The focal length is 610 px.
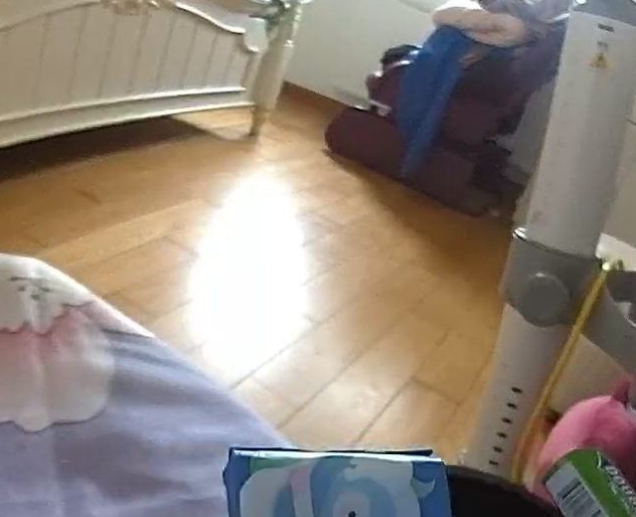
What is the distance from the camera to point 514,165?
9.103ft

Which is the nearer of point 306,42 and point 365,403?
point 365,403

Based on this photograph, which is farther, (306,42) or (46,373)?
(306,42)

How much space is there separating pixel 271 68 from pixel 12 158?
1.14 metres

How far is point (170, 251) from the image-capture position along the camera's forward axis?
4.955 ft

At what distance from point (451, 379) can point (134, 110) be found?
4.349 feet

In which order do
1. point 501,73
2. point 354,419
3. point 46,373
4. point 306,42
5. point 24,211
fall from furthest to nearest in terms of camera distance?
point 306,42 → point 501,73 → point 24,211 → point 354,419 → point 46,373

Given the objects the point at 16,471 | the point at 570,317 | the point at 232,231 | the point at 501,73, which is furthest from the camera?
the point at 501,73

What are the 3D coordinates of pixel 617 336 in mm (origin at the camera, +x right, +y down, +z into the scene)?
(259, 58, 486)

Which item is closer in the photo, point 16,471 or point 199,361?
point 16,471

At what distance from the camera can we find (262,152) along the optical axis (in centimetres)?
241.1

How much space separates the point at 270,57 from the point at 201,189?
844 millimetres

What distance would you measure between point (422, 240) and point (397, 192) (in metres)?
0.43

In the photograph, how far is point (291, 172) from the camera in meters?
2.31

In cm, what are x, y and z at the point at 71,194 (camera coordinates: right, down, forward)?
(-69.0, -20.8, 164.4)

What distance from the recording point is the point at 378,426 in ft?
3.74

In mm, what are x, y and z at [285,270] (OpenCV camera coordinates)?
(-83, 31, 1593)

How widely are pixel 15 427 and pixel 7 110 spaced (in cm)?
153.2

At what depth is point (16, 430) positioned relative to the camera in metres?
0.21

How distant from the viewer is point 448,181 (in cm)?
247.7

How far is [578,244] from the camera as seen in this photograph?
1.805 feet

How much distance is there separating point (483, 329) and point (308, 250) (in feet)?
1.76

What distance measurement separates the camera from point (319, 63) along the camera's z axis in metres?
3.40
